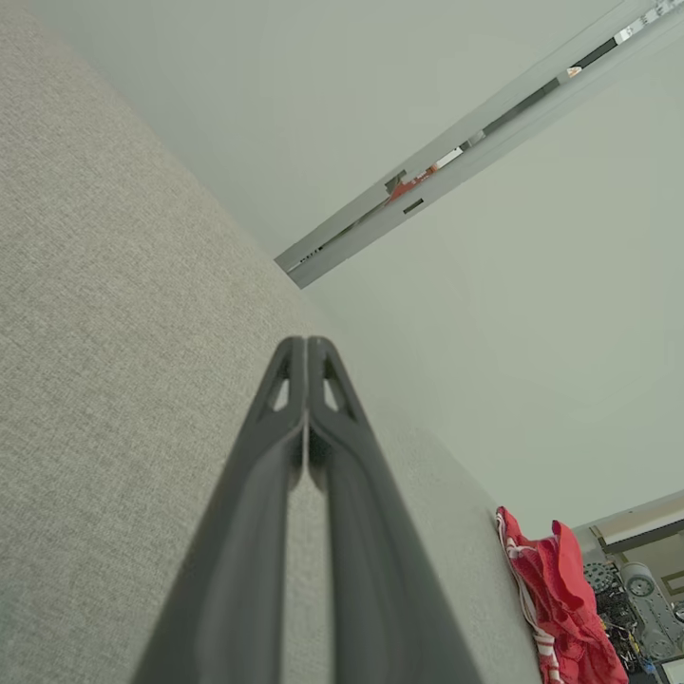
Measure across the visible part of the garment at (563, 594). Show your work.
True size ≈ 8.0 cm
Opposite edges: (522, 610), (589, 585)
Apparent size = sqrt((589 - 522)^2 + (610 - 585)^2) = 72 px
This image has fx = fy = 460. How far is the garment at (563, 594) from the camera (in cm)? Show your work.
Depth = focal length * true size / apparent size = 460 * 8.0 / 72 = 51.1 cm
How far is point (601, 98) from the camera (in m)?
0.626
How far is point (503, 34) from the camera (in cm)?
59.7
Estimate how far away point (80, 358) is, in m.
0.220
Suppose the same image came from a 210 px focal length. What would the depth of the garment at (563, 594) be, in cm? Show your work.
Depth = focal length * true size / apparent size = 210 * 8.0 / 72 = 23.3 cm
